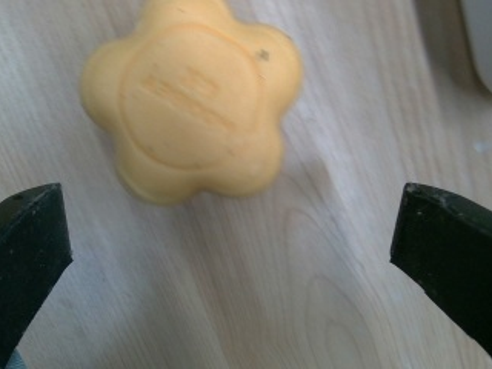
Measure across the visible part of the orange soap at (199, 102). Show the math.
True size ≈ 5.9 cm
Endpoints: (83, 102), (292, 102)
Size in pixels = 292 - 83 = 209 px
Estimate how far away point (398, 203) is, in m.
0.129
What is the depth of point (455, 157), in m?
0.126
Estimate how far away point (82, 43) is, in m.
0.121
